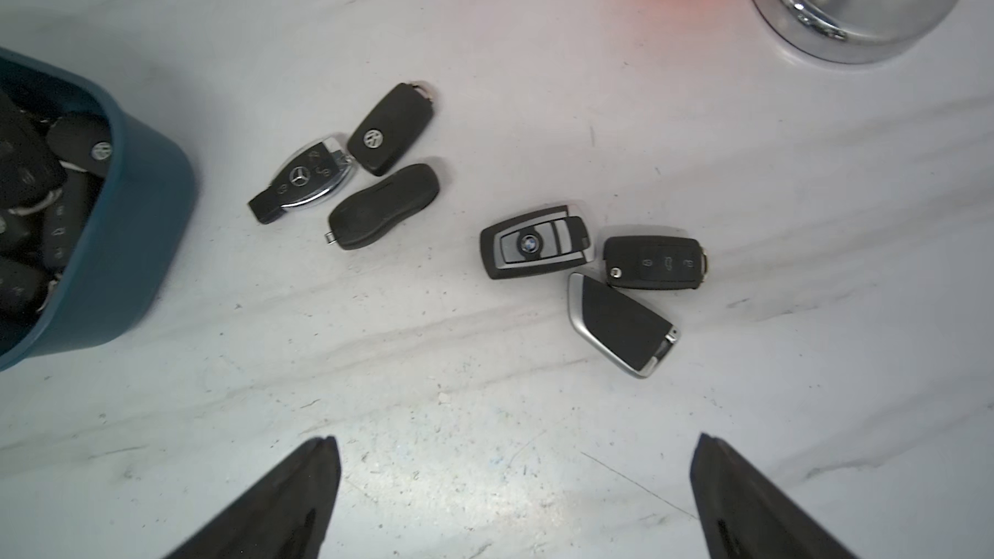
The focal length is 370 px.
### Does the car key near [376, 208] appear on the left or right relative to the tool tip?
Pretty sure it's left.

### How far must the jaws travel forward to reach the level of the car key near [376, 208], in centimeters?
Close to 17.1 cm.

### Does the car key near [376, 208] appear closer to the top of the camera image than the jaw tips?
Yes.

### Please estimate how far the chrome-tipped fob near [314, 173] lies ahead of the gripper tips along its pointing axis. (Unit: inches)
7.5 in or so.

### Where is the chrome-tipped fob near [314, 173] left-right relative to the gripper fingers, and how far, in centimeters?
Should be 14.3 cm left.

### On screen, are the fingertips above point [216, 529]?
Yes.

